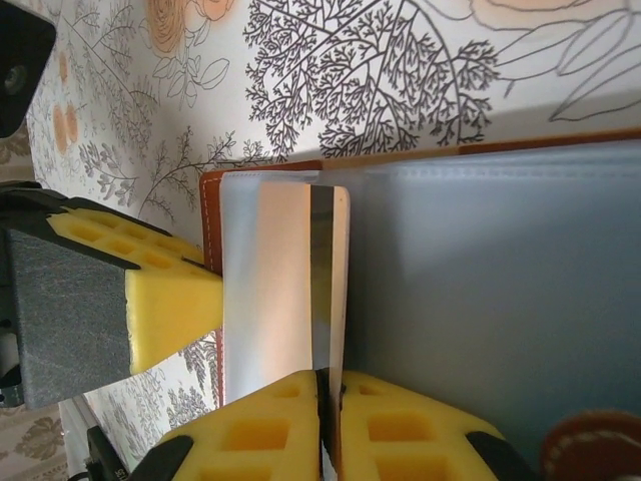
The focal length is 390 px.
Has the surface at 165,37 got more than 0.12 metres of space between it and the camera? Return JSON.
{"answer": true}

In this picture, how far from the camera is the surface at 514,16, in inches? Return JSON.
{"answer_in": 2.7}

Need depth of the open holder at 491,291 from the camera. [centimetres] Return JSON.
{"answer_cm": 7.1}

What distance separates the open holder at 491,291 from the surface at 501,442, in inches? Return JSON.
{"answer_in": 1.0}

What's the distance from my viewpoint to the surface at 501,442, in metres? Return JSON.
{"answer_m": 0.059}

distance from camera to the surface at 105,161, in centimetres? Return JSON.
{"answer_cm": 24.3}

